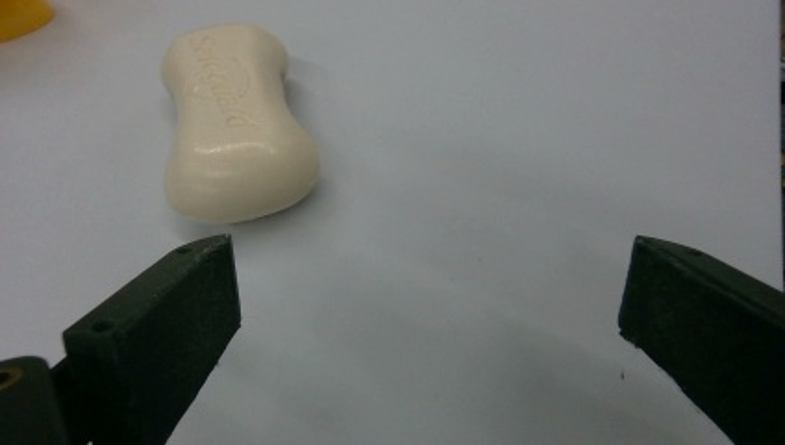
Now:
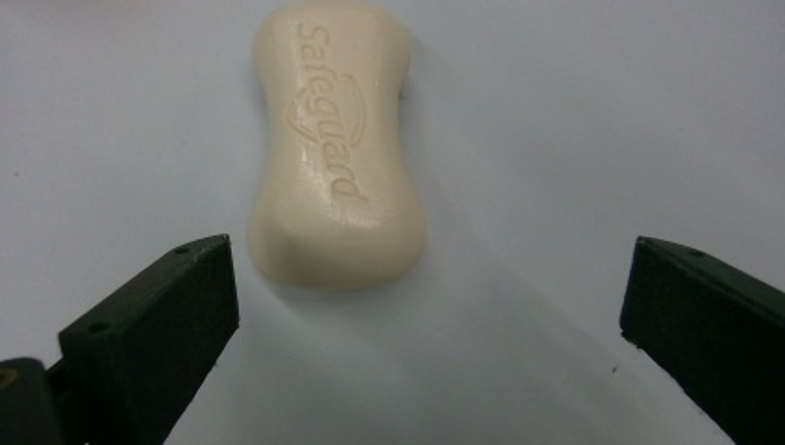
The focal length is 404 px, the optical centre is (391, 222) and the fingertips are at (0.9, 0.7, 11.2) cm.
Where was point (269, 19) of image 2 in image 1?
[170, 46]
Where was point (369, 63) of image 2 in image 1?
[248, 50]
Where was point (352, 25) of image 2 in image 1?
[232, 31]
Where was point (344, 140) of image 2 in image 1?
[233, 95]
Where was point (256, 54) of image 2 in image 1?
[163, 73]
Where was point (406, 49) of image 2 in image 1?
[280, 45]
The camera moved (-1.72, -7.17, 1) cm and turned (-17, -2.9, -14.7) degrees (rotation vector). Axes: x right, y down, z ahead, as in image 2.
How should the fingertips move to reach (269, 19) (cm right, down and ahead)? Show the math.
In image 1: (170, 46)
Lens distortion: small
Corrected for the turn = (170, 46) rotated by (17, 2.9, 14.7) degrees = (228, -179)
Shift in y = -179 − 19 = -198 px
Pixels from centre = -179 − 222 = -401 px
Depth = (focal length × move down − pixels from centre × move ahead) ÷ shift = (404 × (-7.17) − (-401) × 1) ÷ (-198) = (-2896.68 − (-401)) ÷ (-198) = -2495.68 ÷ (-198) = 12.6 cm
Right of the camera = (x − centre x) × depth ÷ focal length = (269 − 391) × 12.6 ÷ 404 = -3.8 cm
Down from the camera = (y − centre y) × depth ÷ focal length = (19 − 222) × 12.6 ÷ 404 = -6.3 cm
Offset = (right, down, depth) − fingertips = (-3.8, -6.3, 12.6) − (0.9, 0.7, 11.2) = (-4.7, -7.0, 1.4) cm
Is that point where the fingertips would close? no
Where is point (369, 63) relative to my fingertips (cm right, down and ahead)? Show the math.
In image 1: (248, 50)
Lens distortion: small
Corrected for the turn = (248, 50) rotated by (17, 2.9, 14.7) degrees = (317, -150)
Shift in y = -150 − 63 = -213 px
Pixels from centre = -150 − 222 = -372 px
Depth = (focal length × move down − pixels from centre × move ahead) ÷ shift = (404 × (-7.17) − (-372) × 1) ÷ (-213) = (-2896.68 − (-372)) ÷ (-213) = -2524.68 ÷ (-213) = 11.9 cm
Right of the camera = (x − centre x) × depth ÷ focal length = (369 − 391) × 11.9 ÷ 404 = -0.6 cm
Down from the camera = (y − centre y) × depth ÷ focal length = (63 − 222) × 11.9 ÷ 404 = -4.7 cm
Offset = (right, down, depth) − fingertips = (-0.6, -4.7, 11.9) − (0.9, 0.7, 11.2) = (-1.5, -5.4, 0.7) cm
Is that point where the fingertips would close? no
